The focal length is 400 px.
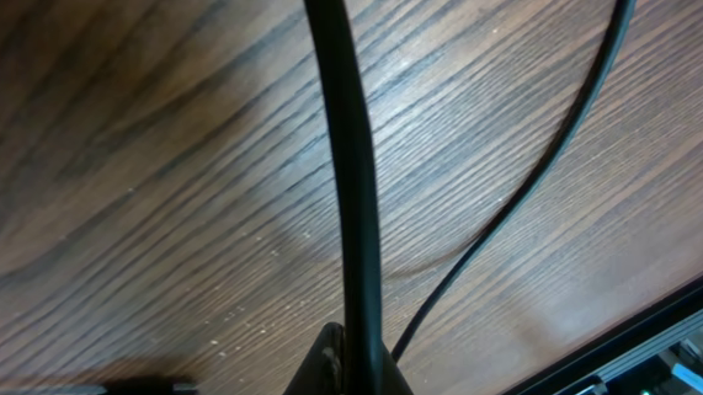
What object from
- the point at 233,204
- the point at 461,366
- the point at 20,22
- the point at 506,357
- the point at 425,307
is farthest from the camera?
the point at 506,357

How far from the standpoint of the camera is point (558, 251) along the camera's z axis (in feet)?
0.680

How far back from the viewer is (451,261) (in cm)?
18.0

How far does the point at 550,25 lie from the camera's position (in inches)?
4.46

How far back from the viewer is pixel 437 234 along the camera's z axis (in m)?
0.163

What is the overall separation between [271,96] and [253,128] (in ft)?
0.034

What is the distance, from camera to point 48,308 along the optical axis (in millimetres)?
124

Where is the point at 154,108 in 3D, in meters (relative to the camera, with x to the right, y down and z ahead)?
(-0.046, -0.021, 0.094)

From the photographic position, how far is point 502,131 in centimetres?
13.5

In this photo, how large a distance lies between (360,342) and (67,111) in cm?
8.1

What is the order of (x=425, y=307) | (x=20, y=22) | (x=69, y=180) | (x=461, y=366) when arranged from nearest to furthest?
(x=20, y=22), (x=69, y=180), (x=425, y=307), (x=461, y=366)

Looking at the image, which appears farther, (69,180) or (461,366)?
(461,366)

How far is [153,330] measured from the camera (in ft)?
0.481

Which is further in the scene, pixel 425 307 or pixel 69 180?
pixel 425 307

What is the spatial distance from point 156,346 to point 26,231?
7.0 centimetres

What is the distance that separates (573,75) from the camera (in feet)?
0.423

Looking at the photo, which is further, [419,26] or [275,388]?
[275,388]

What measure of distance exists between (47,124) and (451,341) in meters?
0.222

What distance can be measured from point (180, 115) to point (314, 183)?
0.044 m

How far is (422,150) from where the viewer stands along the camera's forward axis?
0.130 m

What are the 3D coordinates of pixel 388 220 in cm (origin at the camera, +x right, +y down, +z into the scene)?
(1.4, 0.9, 14.7)

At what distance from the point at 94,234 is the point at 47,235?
0.035ft

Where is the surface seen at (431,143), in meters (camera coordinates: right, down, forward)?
(0.026, -0.017, 0.129)
